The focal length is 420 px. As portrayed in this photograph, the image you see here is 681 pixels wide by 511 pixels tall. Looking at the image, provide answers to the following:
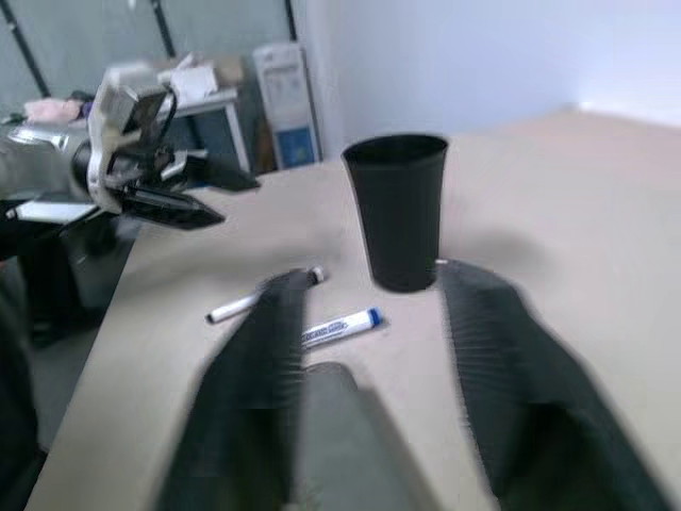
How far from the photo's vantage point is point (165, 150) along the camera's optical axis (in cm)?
34.2

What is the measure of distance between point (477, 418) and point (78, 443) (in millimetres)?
277

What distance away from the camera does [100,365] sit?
0.325 metres

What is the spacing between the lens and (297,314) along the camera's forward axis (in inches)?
3.09

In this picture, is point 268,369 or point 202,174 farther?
point 202,174

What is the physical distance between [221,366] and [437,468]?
180 millimetres

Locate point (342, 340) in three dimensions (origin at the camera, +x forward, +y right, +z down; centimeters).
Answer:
(30.9, 0.6, 6.2)

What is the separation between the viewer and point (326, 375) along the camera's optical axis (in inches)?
10.30

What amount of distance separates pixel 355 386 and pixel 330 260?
0.178 m

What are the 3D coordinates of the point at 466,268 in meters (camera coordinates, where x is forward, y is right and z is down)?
(0.087, 0.028, 0.003)

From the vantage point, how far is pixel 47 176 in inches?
13.44

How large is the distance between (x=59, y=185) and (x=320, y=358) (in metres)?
0.257

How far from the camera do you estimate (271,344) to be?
0.222ft

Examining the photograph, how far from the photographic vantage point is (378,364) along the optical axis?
28.0cm

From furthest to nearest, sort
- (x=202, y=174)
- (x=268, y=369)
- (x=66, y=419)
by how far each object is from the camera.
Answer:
(x=202, y=174), (x=66, y=419), (x=268, y=369)

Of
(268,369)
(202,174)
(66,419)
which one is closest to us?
(268,369)

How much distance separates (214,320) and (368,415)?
6.69 inches

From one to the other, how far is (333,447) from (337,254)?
0.229m

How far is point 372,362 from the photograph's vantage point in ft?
0.930

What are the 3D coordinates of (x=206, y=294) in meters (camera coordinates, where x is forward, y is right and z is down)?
(0.394, -0.119, 0.037)

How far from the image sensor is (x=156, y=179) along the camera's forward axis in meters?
0.342

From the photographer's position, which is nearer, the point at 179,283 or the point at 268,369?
the point at 268,369
